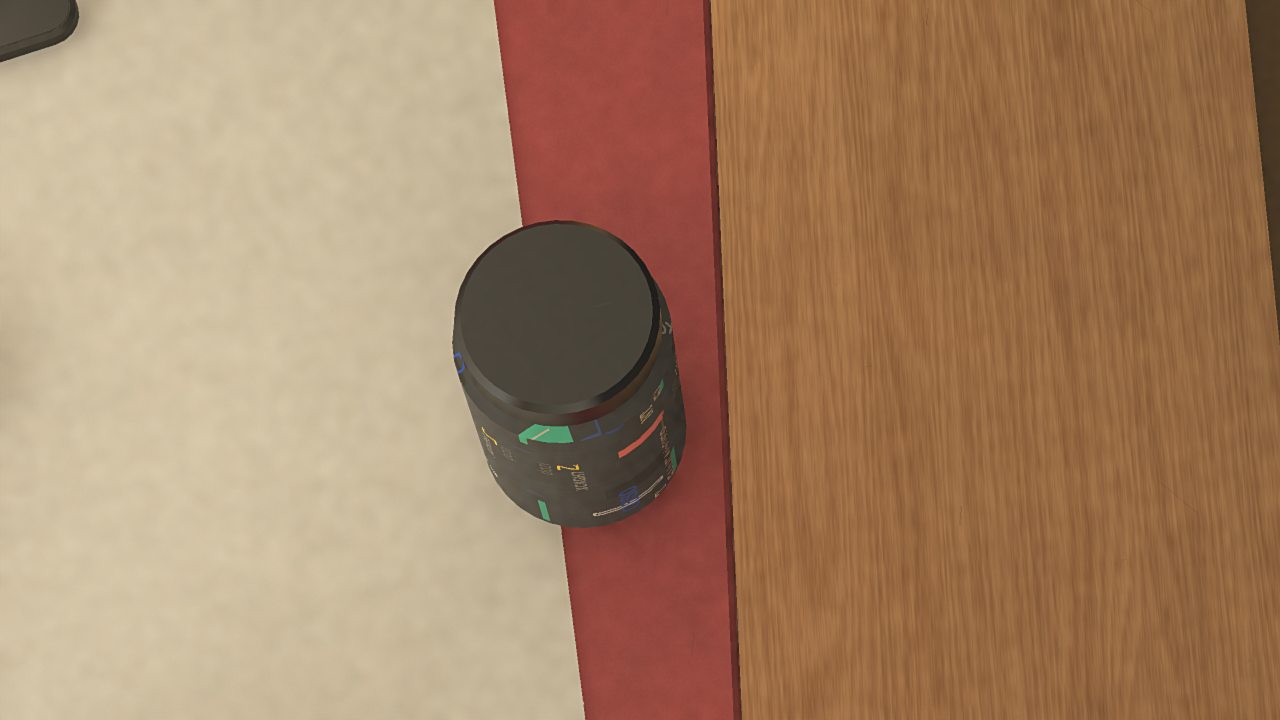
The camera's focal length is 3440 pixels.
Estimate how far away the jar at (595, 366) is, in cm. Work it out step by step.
Actual size ≈ 6.1 cm
Endpoints: (468, 404), (674, 343)
Size in the image = √((674 - 468)² + (404 - 343)²) = 215 px
Depth = focal length · actual size / size in the image = 3440 · 6.1 / 215 = 97.6 cm
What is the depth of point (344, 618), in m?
1.05
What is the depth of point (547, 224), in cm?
97.3
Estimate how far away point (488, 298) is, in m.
0.97
